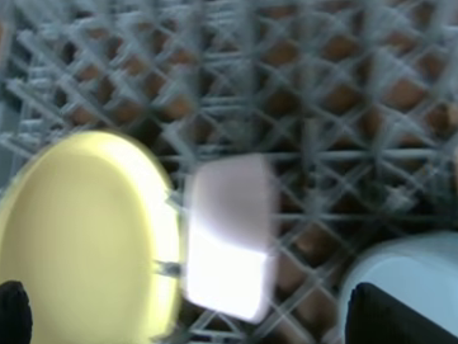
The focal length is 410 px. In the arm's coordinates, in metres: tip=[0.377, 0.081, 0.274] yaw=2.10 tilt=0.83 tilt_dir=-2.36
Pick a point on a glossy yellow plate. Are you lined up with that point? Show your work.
Glossy yellow plate: at (81, 235)
Going straight down, the gripper lands at: (255, 307)
Gap right in the image ≈ -0.122 m
Gap up in the image ≈ 0.048 m
Image right, in the arm's axes = (cos(yaw), sin(yaw)) = (cos(2.10), sin(2.10)) = (-0.505, 0.863)
Image up, in the arm's axes = (-sin(yaw), cos(yaw)) = (-0.863, -0.505)
Move = gap right × image right + gap up × image up = -0.122 × (-0.505, 0.863) + 0.048 × (-0.863, -0.505) = (0.020, -0.130) m
Target = tip + move = (0.377, 0.081) + (0.020, -0.130) = (0.397, -0.049) m
Distance to move = √(0.020² + (-0.130)²) = 0.132 m
Lined up (within 0.02 m)? 0.132 ≥ 0.02, so no
